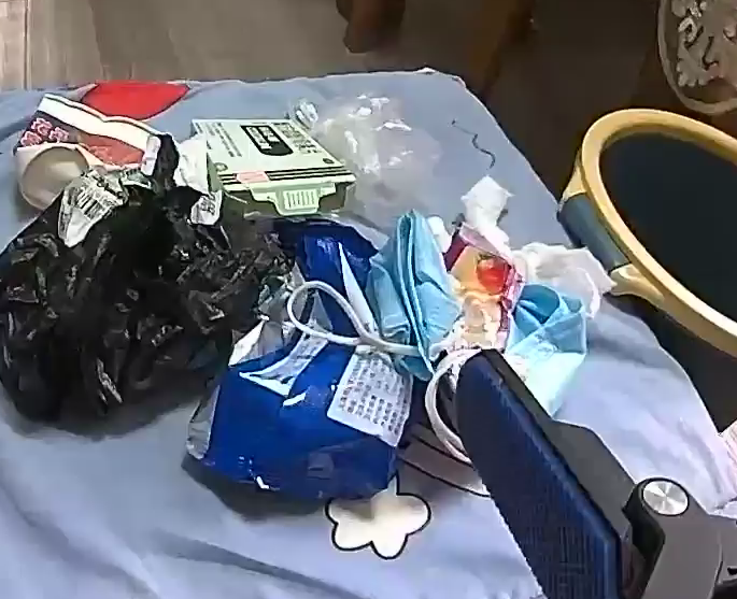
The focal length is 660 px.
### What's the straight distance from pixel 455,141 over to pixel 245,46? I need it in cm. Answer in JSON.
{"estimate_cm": 65.3}

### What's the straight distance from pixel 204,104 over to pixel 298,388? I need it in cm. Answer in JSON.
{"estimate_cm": 28.1}

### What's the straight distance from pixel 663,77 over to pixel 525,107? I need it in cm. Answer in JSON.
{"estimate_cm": 47.7}

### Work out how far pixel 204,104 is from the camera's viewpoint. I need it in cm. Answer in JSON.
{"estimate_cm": 45.5}

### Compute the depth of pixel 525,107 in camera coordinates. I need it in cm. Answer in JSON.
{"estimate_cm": 104.0}

